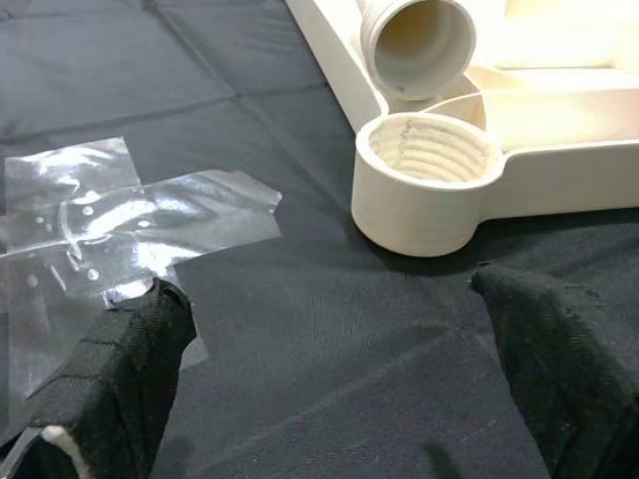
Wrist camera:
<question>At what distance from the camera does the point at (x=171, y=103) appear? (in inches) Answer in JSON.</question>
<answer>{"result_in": 13}</answer>
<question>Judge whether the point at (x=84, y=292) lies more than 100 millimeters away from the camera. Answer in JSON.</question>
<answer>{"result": true}</answer>
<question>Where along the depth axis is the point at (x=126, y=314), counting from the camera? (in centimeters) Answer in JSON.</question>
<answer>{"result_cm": 8}</answer>
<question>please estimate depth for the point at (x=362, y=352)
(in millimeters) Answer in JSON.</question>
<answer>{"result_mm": 190}</answer>
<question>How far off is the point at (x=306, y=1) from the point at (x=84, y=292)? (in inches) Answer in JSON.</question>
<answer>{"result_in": 12}</answer>
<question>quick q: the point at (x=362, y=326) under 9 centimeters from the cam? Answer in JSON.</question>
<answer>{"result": false}</answer>
